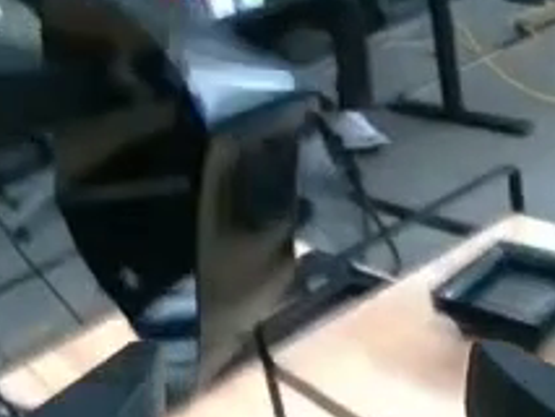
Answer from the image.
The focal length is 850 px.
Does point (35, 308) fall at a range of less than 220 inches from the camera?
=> Yes.
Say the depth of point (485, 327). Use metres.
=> About 0.417 metres.
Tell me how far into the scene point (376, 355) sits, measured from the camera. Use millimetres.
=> About 438 millimetres.
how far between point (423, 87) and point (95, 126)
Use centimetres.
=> About 364.0 centimetres.
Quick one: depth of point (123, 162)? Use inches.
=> About 8.2 inches.
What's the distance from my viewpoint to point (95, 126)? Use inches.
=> About 8.5 inches.
